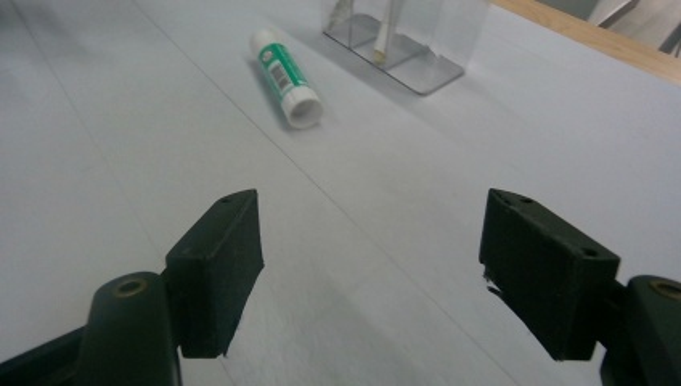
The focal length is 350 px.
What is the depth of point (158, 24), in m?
0.320
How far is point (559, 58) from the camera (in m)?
0.309
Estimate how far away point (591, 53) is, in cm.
31.7
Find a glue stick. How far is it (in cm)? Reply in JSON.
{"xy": [296, 97], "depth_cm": 22.3}
